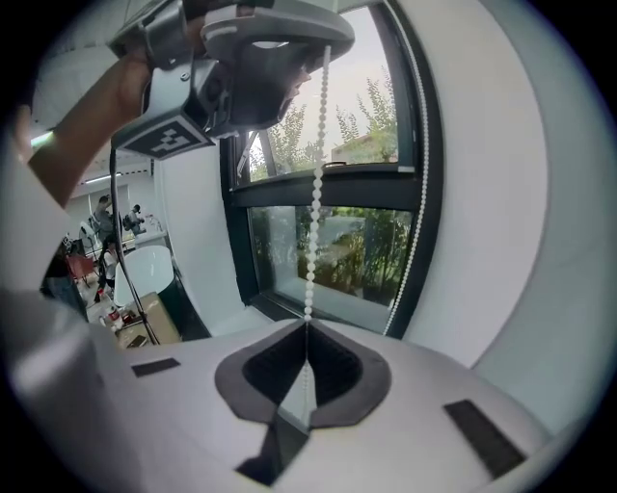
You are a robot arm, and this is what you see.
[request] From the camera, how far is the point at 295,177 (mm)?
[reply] Looks like 390 mm.
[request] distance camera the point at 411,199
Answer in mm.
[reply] About 258 mm.
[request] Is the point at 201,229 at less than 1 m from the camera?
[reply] Yep.
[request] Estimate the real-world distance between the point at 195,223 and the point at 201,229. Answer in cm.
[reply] I'd say 4.1 cm.
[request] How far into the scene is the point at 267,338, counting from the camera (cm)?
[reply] 7.6 cm from the camera.
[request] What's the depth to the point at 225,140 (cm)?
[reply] Looks like 52.8 cm.
